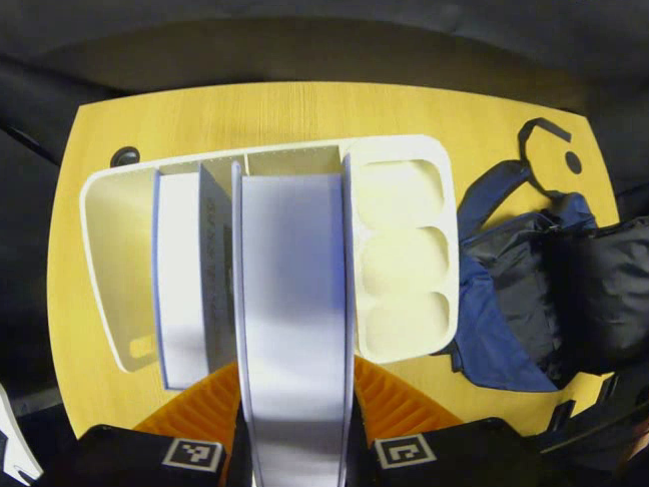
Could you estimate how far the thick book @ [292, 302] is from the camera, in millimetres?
102 millimetres.
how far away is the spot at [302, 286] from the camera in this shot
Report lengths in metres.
0.103 metres.
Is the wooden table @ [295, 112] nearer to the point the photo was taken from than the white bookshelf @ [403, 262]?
No.
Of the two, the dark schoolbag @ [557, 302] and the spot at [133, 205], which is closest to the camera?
The spot at [133, 205].
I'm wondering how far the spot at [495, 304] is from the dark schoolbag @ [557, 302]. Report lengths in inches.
5.0 inches.
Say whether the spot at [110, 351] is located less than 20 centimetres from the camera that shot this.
No.
